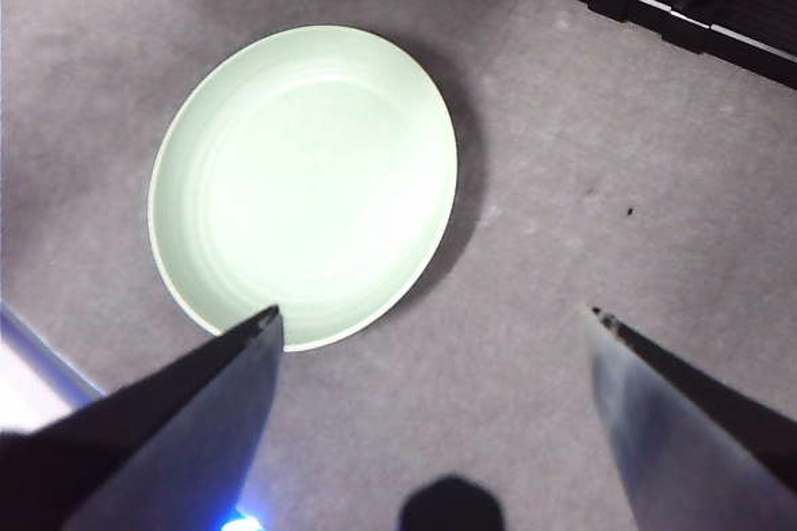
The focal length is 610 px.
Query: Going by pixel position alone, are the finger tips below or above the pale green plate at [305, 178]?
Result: below
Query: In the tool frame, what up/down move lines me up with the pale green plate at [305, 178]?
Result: down 52 millimeters
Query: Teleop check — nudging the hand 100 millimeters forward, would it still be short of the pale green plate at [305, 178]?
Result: yes
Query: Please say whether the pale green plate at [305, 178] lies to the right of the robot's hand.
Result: no
